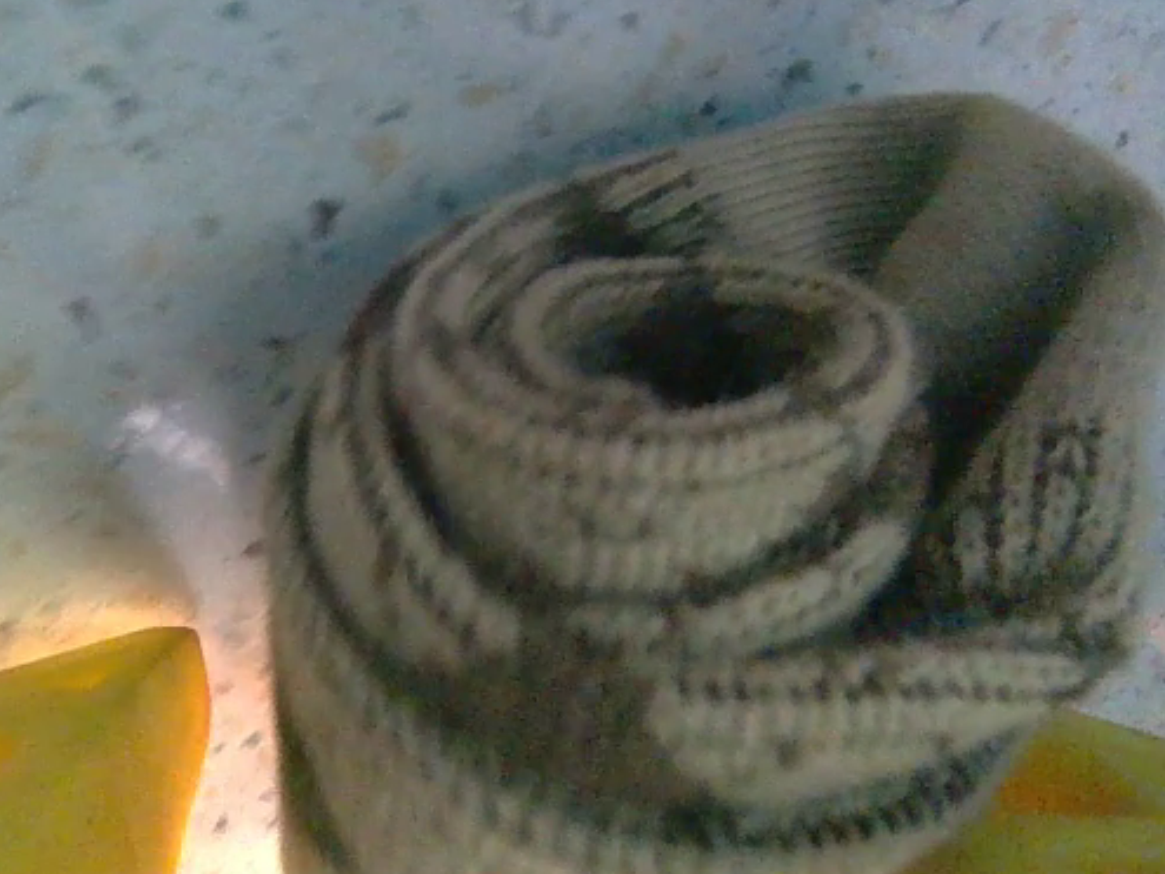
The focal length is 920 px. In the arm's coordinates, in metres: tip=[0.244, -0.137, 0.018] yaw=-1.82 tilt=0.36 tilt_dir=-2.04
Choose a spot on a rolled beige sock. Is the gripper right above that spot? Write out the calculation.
Rolled beige sock: pixel (700, 510)
Spot straight below the gripper: (441, 600)
Error right in the picture ≈ 0.005 m
Error up in the picture ≈ 0.041 m
Picture right, in the arm's axes = (cos(yaw), sin(yaw)) = (cos(-1.82), sin(-1.82)) = (-0.247, -0.969)
Picture up, in the arm's axes = (-sin(yaw), cos(yaw)) = (0.969, -0.247)
Move = error right × picture right + error up × picture up = 0.005 × (-0.247, -0.969) + 0.041 × (0.969, -0.247) = (0.038, -0.015) m
New position = tip + move = (0.244, -0.137) + (0.038, -0.015) = (0.282, -0.152) m
Length of the move = √(0.038² + (-0.015)²) = 0.041 m
Lined up (within 0.02 m)? 0.041 ≥ 0.02, so no
